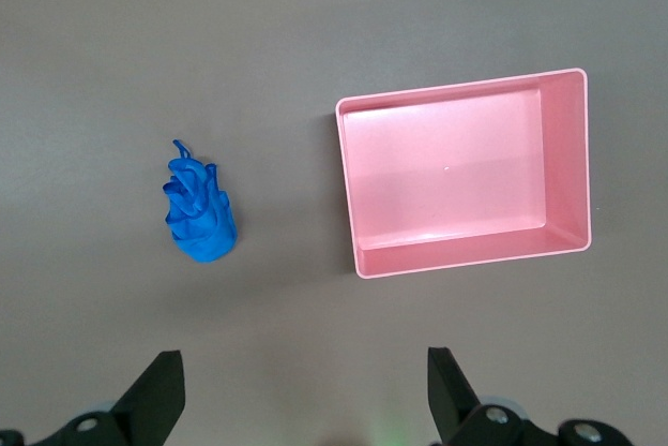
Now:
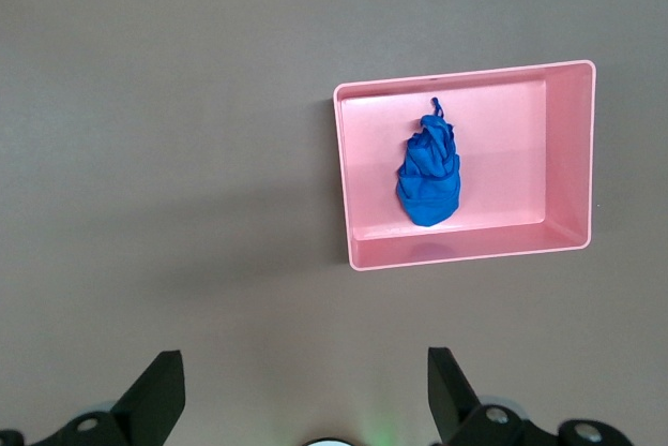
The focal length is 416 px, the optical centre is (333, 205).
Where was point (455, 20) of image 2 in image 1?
[450, 35]
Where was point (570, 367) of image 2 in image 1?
[577, 370]
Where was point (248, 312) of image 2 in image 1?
[258, 324]
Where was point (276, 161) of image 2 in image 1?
[282, 175]
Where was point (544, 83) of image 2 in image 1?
[538, 91]
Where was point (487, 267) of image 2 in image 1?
[491, 272]
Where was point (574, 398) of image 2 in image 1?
[583, 401]
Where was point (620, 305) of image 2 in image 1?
[624, 306]
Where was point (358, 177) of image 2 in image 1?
[361, 188]
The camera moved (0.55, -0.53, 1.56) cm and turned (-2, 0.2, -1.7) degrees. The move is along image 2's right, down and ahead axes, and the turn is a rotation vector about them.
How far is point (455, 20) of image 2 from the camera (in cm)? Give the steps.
Same point in image 1: (450, 35)
Lens distortion: small
With the camera's turn undone = (450, 35) rotated by (2, -0.2, 1.7) degrees = (455, 22)
Parallax in y = 22 − 20 = 2 px, too small to triangulate
Depth by eye ≈ 57.4 cm
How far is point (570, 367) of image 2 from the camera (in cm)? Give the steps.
Same point in image 1: (577, 370)
Lens distortion: small
With the camera's turn undone = (577, 370) rotated by (2, -0.2, 1.7) degrees = (567, 360)
Parallax in y = 360 − 367 = -7 px, too small to triangulate
Depth by eye ≈ 68.9 cm
